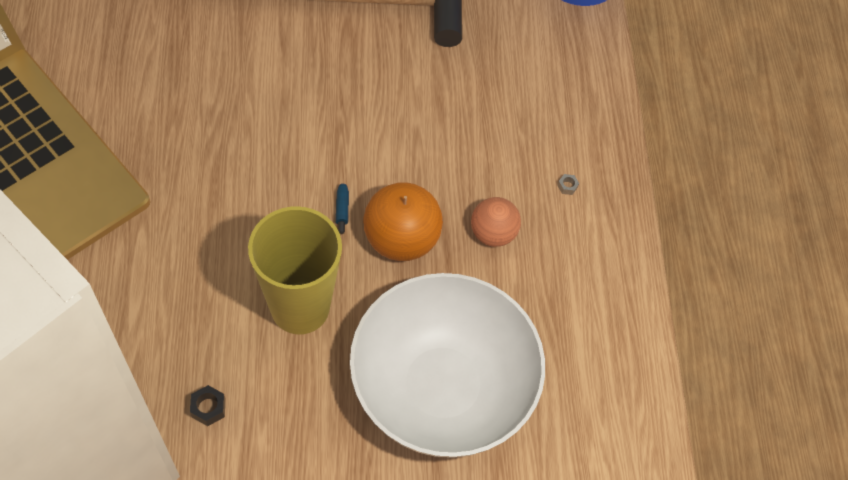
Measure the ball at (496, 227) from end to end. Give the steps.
Actual size ≈ 4.1 cm
Edge pixels: (496, 197), (496, 246)
Apparent size = 246 - 197 = 49 px
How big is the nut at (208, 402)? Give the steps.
Actual size ≈ 3.2 cm
Edge pixels: (208, 385), (208, 425)
Apparent size = 425 - 385 = 40 px
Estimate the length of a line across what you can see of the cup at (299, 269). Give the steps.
Actual size ≈ 6.6 cm
Edge pixels: (250, 260), (335, 277)
Apparent size = √((335 - 250)² + (277 - 260)²) = 87 px
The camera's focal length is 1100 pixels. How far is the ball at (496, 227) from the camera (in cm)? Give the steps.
Distance from the camera = focal length · actual size / apparent size = 1100 · 4.1 / 49 = 92.0 cm
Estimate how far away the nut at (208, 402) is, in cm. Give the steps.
Distance from the camera = focal length · actual size / apparent size = 1100 · 3.2 / 40 = 88.0 cm
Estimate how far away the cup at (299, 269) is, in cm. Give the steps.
Distance from the camera = focal length · actual size / apparent size = 1100 · 6.6 / 87 = 83.4 cm
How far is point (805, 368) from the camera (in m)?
1.651
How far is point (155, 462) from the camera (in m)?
0.770
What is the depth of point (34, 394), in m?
0.569
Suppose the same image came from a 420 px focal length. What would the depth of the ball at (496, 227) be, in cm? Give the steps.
Distance from the camera = focal length · actual size / apparent size = 420 · 4.1 / 49 = 35.1 cm
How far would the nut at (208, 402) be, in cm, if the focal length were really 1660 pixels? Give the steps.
Distance from the camera = focal length · actual size / apparent size = 1660 · 3.2 / 40 = 132.8 cm
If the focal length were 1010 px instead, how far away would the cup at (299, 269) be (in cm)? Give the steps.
Distance from the camera = focal length · actual size / apparent size = 1010 · 6.6 / 87 = 76.6 cm
